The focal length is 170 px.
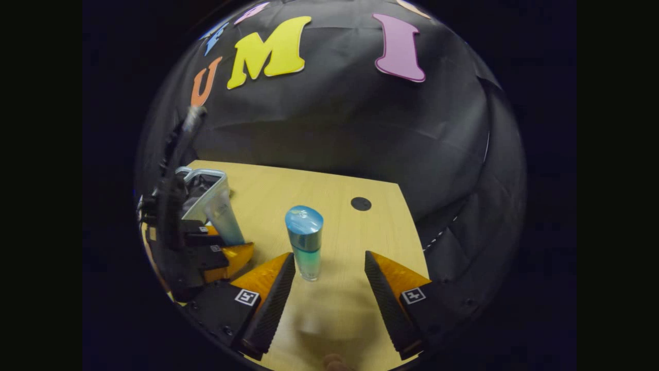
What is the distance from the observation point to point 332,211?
0.430 meters

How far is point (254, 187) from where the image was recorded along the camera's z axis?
504mm

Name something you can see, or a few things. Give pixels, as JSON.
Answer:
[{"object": "green bottle", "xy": [305, 241]}]

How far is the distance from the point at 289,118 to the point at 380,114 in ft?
1.032

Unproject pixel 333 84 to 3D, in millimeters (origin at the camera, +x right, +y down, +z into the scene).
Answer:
(25, -427, 422)

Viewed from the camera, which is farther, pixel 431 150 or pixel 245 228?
pixel 431 150

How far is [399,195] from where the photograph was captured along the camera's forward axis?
1.693 feet

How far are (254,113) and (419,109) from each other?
1.992ft

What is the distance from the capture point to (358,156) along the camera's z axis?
1.926 ft

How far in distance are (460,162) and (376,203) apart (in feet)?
1.545

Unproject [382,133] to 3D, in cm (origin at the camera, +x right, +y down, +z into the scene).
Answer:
(19.6, -26.7, 51.9)

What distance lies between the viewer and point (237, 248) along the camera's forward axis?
228mm

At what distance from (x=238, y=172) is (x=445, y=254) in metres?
1.054

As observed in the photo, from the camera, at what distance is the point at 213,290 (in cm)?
6.9

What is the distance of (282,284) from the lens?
110mm

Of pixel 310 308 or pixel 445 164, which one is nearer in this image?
pixel 310 308

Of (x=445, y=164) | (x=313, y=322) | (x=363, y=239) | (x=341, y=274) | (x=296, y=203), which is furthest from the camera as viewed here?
(x=445, y=164)

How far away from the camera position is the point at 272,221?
387mm
